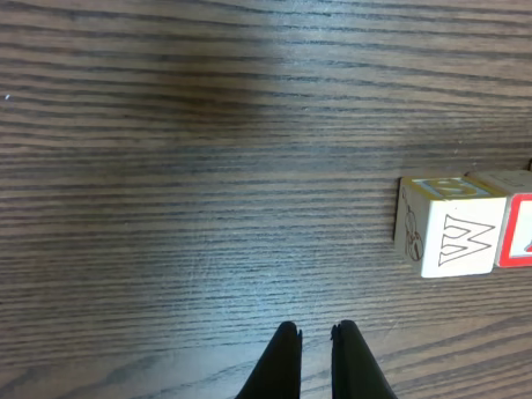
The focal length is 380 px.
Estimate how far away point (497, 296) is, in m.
0.186
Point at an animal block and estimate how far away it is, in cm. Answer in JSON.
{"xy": [450, 207], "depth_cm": 12.9}
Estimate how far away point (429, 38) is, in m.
0.136
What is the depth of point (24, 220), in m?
0.135
